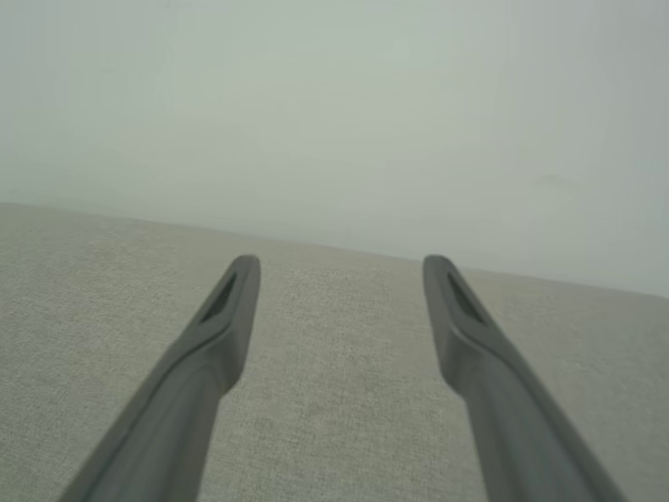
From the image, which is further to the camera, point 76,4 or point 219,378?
point 76,4

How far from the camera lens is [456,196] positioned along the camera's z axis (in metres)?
0.582

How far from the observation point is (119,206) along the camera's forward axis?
71.2 cm

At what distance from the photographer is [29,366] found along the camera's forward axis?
0.294 m

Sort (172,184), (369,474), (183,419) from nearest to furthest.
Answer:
(183,419) < (369,474) < (172,184)

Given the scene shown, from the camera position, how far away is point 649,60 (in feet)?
1.511

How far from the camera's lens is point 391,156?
0.574 metres

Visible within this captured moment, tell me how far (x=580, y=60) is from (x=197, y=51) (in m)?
0.490

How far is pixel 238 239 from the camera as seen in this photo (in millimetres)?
488

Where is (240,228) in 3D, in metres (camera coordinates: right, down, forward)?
(-0.155, -0.037, 0.681)

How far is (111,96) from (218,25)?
211 mm

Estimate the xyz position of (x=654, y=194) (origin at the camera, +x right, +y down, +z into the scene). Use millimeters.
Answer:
(417, -74, 526)

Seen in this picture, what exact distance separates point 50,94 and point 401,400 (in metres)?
0.704

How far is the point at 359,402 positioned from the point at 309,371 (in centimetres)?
4.3

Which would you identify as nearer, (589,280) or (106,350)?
(106,350)

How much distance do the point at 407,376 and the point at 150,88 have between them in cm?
55.0

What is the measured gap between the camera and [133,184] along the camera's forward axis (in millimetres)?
684

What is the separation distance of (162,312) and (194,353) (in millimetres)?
300

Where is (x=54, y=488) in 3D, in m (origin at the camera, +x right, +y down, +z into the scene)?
(-0.155, 0.131, 0.224)

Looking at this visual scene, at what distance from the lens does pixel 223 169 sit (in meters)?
0.637

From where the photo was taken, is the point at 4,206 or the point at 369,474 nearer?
the point at 369,474

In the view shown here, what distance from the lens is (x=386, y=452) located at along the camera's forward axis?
0.824ft

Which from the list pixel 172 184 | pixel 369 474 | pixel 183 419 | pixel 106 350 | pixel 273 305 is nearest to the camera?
pixel 183 419
